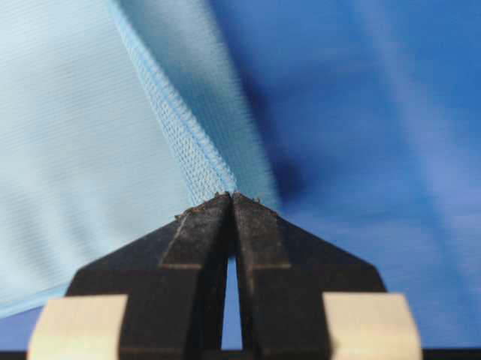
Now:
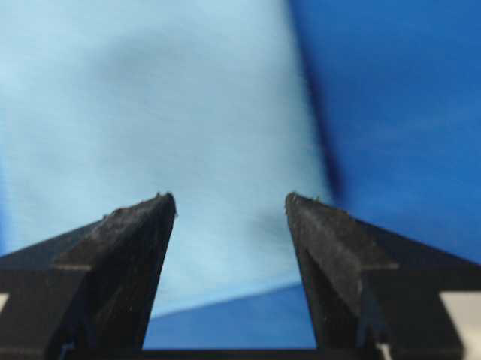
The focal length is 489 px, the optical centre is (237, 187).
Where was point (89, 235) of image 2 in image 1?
on the gripper
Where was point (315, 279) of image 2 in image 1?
on the gripper
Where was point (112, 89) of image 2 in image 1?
out of view
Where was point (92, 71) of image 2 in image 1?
out of view
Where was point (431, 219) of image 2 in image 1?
hidden
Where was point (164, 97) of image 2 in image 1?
out of view
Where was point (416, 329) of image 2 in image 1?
on the gripper
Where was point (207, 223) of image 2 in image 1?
out of view
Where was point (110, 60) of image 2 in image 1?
out of view
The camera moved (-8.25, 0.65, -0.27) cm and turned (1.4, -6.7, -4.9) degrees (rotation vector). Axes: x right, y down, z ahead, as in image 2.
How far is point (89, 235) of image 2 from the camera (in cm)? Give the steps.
Same point in image 1: it moves with the camera, so can't triangulate
Depth by eye ≈ 10.8 cm
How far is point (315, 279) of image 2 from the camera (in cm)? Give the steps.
Same point in image 1: it moves with the camera, so can't triangulate
Depth by eye ≈ 13.7 cm
